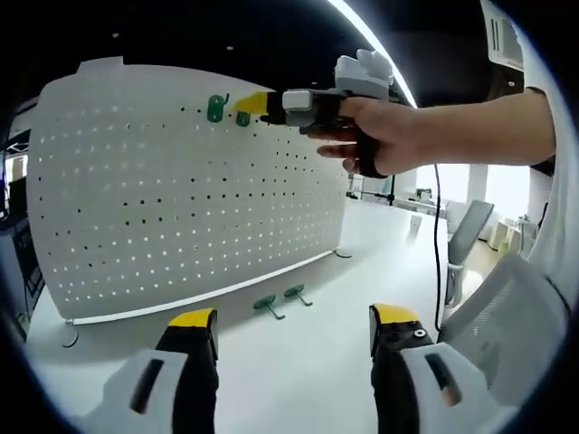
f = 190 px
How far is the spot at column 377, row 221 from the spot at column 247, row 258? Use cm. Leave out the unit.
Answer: 92.0
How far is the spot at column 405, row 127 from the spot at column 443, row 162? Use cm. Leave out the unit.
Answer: 5.7
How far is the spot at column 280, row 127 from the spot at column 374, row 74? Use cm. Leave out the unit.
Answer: 20.7
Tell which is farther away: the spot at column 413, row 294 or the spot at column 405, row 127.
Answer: spot at column 413, row 294
